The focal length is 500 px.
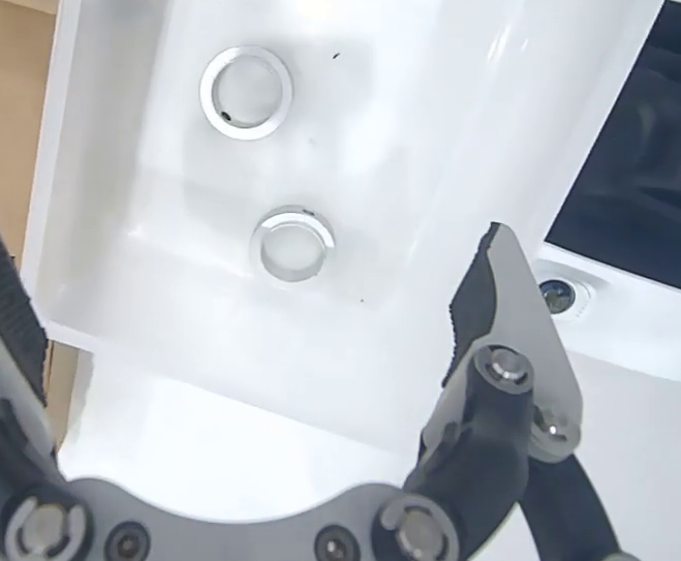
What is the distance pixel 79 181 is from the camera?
8.14 inches

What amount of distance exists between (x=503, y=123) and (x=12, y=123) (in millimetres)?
283

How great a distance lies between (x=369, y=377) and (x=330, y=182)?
0.107m

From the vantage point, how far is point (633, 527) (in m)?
1.405

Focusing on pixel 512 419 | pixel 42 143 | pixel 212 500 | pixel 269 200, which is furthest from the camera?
pixel 212 500

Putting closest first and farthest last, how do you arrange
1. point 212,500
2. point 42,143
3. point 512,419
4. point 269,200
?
1. point 512,419
2. point 42,143
3. point 269,200
4. point 212,500

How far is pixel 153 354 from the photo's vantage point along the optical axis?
22.6 cm

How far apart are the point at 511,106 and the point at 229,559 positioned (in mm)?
262

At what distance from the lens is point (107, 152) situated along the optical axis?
23.4cm

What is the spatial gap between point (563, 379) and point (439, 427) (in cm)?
2.5

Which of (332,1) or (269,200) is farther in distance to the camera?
(269,200)

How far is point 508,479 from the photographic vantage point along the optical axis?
81 mm

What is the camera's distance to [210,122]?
0.262 meters

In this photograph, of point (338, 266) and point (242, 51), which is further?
point (338, 266)

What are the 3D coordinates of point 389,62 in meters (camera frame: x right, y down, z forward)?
(0.027, -0.113, 0.255)

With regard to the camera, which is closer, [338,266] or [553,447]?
[553,447]

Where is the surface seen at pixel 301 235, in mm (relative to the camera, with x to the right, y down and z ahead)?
(-22, -26, 288)

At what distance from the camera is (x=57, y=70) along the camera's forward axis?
0.161 meters

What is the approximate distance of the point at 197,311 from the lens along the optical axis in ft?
1.006

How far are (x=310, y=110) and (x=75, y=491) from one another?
0.234 meters

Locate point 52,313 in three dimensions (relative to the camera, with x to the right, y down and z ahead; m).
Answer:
(-0.132, 0.018, 0.212)

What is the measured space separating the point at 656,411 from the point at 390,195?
117.6 centimetres

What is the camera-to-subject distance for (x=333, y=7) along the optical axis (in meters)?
0.240
